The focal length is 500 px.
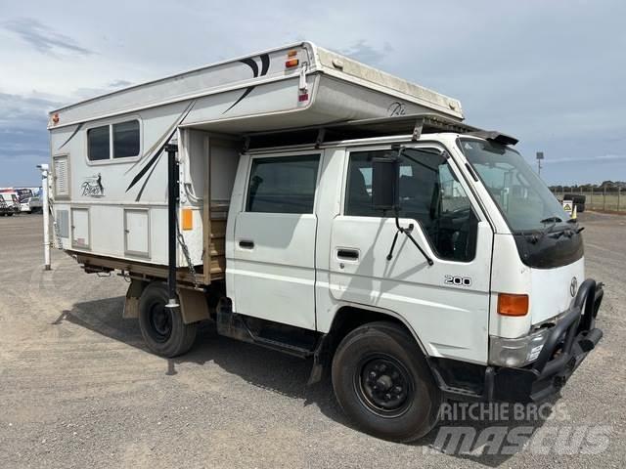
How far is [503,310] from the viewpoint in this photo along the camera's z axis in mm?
3256

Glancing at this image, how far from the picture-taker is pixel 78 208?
644cm

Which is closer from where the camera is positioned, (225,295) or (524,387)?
(524,387)

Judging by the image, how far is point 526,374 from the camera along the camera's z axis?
10.6 ft

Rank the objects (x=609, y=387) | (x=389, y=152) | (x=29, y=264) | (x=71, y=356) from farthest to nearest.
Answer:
(x=29, y=264), (x=71, y=356), (x=609, y=387), (x=389, y=152)

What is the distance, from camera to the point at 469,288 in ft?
11.1

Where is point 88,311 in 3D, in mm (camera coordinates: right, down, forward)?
(-3657, 1251, 8109)

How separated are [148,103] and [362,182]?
275 cm

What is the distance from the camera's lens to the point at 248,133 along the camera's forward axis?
5016mm

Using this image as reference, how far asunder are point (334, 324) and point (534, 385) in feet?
5.23

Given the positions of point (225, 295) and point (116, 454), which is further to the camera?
point (225, 295)

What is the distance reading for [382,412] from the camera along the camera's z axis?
12.9ft

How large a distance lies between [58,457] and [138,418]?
0.72m

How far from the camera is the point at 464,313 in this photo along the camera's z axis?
343 centimetres

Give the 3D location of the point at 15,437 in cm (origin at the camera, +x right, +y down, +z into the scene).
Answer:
(-235, 160, 394)

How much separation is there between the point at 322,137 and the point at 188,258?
73.8 inches

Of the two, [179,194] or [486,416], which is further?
[179,194]

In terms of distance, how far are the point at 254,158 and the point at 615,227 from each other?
2324cm

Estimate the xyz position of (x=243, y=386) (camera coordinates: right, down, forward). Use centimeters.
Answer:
(-70, 151, 495)

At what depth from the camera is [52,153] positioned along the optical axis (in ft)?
22.6

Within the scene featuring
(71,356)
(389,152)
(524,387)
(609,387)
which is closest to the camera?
(524,387)

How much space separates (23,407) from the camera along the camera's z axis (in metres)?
4.46

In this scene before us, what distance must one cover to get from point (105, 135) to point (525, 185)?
4735mm
